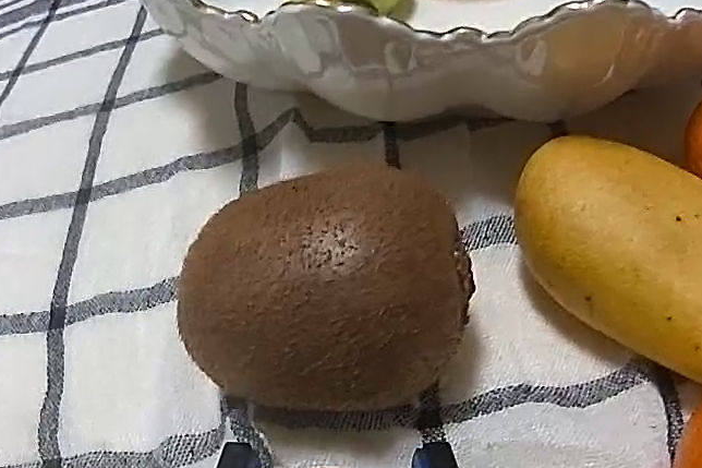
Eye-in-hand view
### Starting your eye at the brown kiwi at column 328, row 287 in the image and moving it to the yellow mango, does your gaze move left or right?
right

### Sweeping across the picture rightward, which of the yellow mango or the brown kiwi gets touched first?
the brown kiwi

